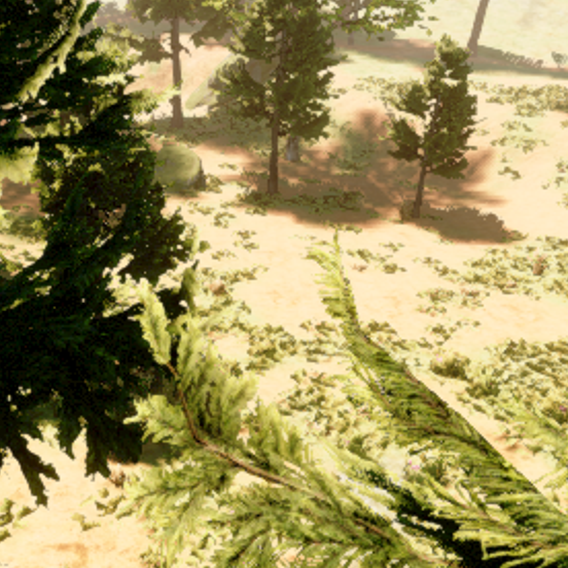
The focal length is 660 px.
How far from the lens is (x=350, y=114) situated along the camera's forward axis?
1358 inches

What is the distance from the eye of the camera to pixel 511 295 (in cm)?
1833

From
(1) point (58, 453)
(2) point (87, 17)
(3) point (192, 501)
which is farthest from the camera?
(1) point (58, 453)

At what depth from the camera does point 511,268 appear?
20.3 metres

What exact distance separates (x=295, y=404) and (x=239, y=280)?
611cm

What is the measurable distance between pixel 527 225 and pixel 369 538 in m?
23.8

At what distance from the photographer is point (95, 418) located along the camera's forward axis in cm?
341

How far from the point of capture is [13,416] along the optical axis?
3.46 m

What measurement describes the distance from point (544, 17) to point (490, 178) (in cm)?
3300

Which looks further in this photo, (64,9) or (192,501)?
(64,9)

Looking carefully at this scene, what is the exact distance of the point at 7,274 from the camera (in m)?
16.3

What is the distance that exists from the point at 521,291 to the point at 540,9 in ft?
151

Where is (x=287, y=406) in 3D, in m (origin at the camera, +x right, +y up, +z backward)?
(0.00, -2.18, -12.04)

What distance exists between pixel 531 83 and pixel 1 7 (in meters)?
37.7

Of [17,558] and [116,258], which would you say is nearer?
[116,258]

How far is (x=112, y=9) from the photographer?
2427 inches

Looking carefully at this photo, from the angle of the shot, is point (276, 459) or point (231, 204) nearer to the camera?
point (276, 459)

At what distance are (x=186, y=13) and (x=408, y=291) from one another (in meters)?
20.6

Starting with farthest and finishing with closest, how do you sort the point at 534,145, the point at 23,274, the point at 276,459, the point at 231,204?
1. the point at 534,145
2. the point at 231,204
3. the point at 23,274
4. the point at 276,459

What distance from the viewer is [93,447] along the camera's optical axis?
335 cm

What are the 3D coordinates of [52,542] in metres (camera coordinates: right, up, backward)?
(-3.05, -3.36, -8.46)

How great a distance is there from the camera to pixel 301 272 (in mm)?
18431

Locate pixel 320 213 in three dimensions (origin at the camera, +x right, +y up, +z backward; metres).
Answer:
(1.19, 2.62, -24.04)
